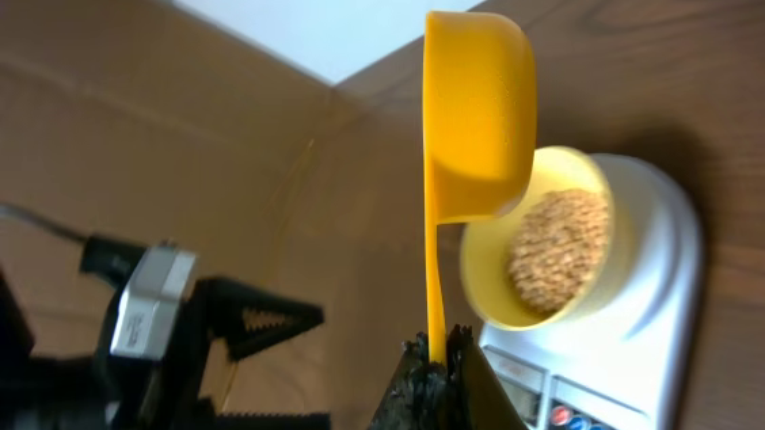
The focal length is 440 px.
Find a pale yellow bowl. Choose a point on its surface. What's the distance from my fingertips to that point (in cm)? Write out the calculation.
Where the fingertips would meet: at (428, 379), depth ≈ 9.5 cm
Pale yellow bowl: at (564, 167), depth ≈ 28.5 cm
Ahead = object depth − fingertip depth = 28.5 − 9.5 = 19.0 cm
Right of the fingertips ≈ 8.8 cm
Down from the fingertips ≈ -6.7 cm
Distance = √(ahead² + right² + down²) = √(19.0² + 8.8² + (-6.7)²) = 22.0 cm
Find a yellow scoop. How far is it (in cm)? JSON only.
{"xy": [478, 76], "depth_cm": 11.6}
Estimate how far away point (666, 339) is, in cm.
25.1
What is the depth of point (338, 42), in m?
0.827
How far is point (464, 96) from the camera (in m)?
0.115
